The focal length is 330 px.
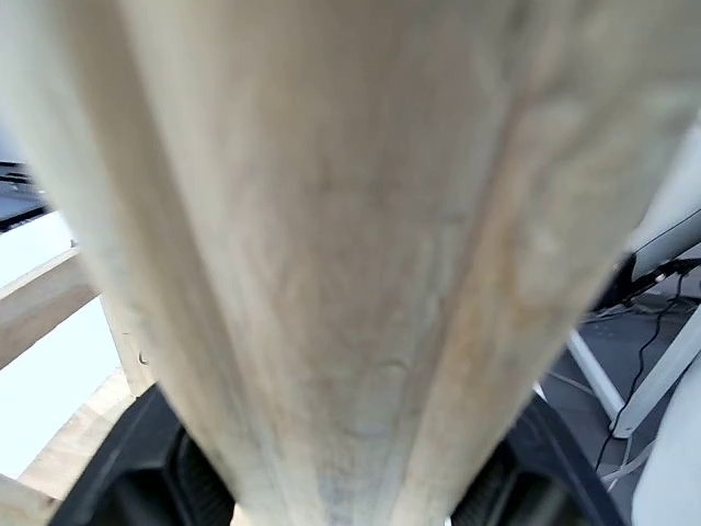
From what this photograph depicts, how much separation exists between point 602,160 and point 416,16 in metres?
0.025

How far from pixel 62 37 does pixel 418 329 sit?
2.08 inches

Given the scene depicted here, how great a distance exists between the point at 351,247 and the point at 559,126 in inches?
1.05

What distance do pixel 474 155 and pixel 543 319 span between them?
0.080 feet

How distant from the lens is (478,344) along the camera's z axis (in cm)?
4.8

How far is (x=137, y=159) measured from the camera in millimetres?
40

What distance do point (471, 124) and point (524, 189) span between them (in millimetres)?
10

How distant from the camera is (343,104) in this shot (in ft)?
0.117

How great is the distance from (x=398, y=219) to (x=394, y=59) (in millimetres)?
16

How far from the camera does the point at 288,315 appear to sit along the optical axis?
0.155 feet

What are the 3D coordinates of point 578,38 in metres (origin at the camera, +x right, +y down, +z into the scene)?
(0.023, -0.025, 0.033)

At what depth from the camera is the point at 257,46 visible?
1.33 inches

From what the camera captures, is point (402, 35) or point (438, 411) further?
point (438, 411)

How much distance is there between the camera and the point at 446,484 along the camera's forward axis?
0.203ft

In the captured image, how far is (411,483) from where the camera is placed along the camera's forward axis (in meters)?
0.062

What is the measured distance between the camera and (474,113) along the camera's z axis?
0.118 feet

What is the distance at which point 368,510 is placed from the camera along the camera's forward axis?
6.7 cm

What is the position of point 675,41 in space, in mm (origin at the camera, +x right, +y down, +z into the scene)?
(33, -25, 33)

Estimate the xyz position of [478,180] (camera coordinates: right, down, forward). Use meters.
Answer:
(0.015, -0.013, 0.039)
